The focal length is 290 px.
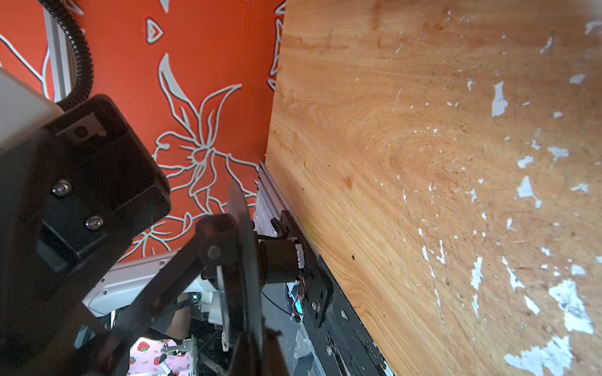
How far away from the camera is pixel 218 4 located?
22.35 inches

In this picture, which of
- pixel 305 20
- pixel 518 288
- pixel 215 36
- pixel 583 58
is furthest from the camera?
pixel 215 36

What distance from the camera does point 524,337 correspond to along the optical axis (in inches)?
7.49

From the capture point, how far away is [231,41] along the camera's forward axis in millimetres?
604

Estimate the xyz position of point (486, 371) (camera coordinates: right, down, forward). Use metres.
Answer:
(0.116, 0.109, 0.209)

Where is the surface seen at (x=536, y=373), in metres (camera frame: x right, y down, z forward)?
(0.127, 0.095, 0.185)

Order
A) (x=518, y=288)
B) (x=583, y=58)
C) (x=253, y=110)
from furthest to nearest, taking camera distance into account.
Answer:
(x=253, y=110)
(x=518, y=288)
(x=583, y=58)

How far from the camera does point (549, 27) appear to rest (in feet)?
0.59

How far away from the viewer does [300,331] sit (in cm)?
47.6

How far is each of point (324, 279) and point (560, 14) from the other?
1.055 feet

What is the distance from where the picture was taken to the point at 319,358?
0.42 m

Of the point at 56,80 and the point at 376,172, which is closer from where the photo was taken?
the point at 376,172

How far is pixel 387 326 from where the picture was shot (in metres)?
0.29

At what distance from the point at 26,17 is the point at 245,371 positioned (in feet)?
2.28

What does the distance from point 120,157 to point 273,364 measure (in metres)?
0.11

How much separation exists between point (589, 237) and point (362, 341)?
0.23 meters

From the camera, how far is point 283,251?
459 mm

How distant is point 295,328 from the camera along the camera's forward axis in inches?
19.54

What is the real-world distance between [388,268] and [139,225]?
9.12 inches

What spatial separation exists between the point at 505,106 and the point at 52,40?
662 mm

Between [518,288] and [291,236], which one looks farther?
[291,236]

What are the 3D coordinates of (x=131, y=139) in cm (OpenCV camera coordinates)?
(-8.4, -2.2, 13.5)

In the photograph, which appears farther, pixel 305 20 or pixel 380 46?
pixel 305 20
